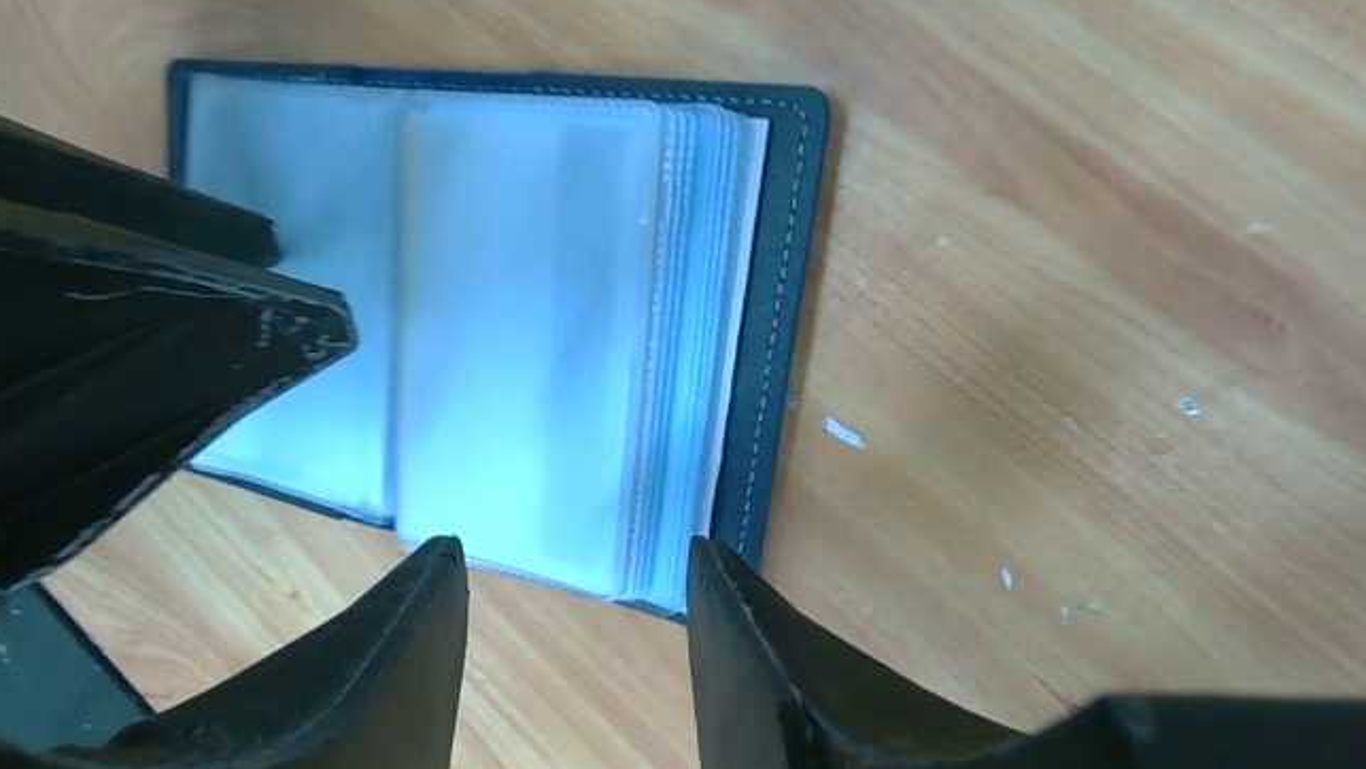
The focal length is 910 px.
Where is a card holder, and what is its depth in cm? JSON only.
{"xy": [574, 411], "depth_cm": 18.7}
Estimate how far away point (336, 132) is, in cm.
19.8
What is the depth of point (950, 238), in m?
0.152
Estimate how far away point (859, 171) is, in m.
0.156
